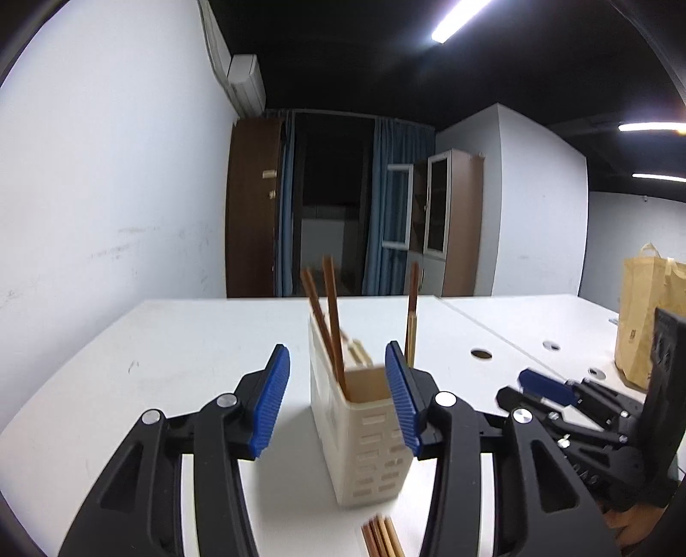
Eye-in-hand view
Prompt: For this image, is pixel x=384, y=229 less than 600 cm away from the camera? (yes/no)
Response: Yes.

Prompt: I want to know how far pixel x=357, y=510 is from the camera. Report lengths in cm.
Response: 21

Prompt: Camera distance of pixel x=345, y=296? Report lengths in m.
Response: 3.41

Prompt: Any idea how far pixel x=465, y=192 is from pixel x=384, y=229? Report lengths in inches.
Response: 49

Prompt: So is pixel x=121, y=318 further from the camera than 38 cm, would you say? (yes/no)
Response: Yes.

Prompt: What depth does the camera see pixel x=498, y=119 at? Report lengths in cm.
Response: 176

